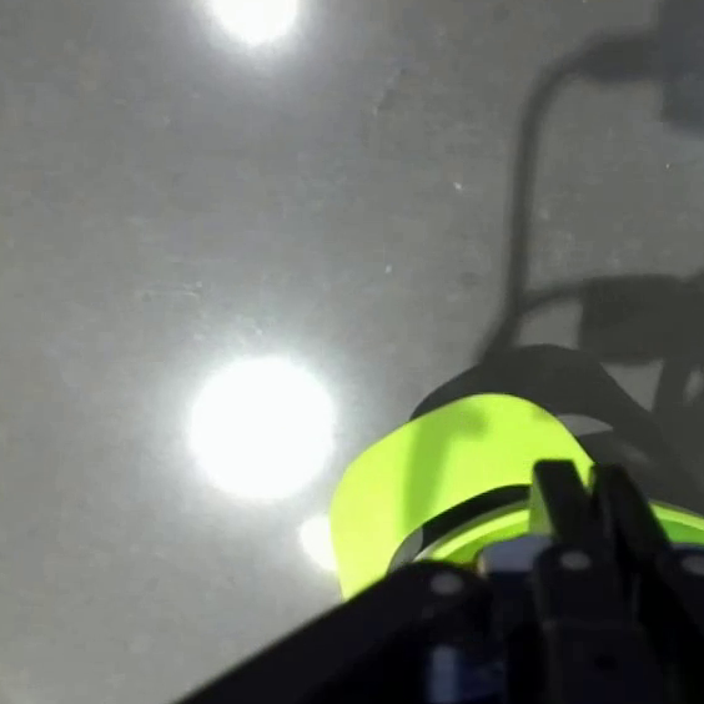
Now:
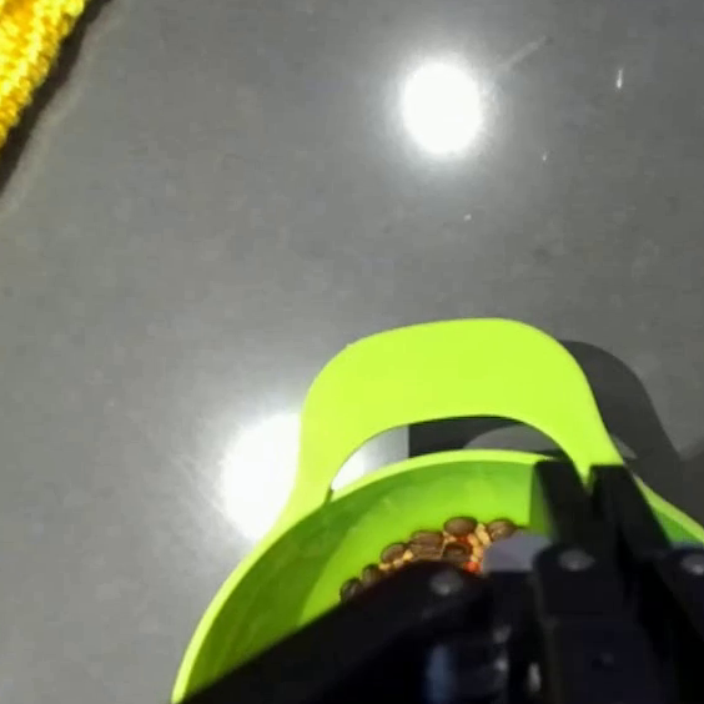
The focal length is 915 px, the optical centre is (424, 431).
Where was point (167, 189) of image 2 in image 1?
[102, 338]
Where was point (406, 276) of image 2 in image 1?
[355, 341]
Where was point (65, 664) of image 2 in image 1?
out of view
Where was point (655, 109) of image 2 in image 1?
[526, 105]
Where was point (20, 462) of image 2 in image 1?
[74, 629]
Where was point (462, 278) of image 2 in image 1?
[407, 325]
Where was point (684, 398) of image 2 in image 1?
[642, 361]
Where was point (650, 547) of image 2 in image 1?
on the gripper
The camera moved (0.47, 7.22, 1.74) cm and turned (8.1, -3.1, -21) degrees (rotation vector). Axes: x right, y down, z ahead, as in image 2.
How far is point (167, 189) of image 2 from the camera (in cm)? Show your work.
Same point in image 1: (102, 338)
Lens distortion: small
Corrected for the turn = (102, 338) rotated by (-8.1, 3.1, 21) degrees = (189, 368)
Disparity in y = 368 - 189 = 179 px
Pixels from centre = 368 - 431 = -63 px
Depth = (focal length · move down - pixels from centre · move ahead) / disparity = (915 · 7.22 - (-63) · 1.74) / 179 = (6606.3 - (-109.62)) / 179 = 6715.92 / 179 = 37.5 cm
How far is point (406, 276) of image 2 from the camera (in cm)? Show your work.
Same point in image 1: (355, 341)
Lens distortion: small
Corrected for the turn = (355, 341) rotated by (-8.1, 3.1, 21) degrees = (417, 458)
Disparity in y = 458 - 276 = 182 px
Pixels from centre = 458 - 431 = 27 px
Depth = (focal length · move down - pixels from centre · move ahead) / disparity = (915 · 7.22 - 27 · 1.74) / 182 = (6606.3 - 46.98) / 182 = 6559.32 / 182 = 36.0 cm
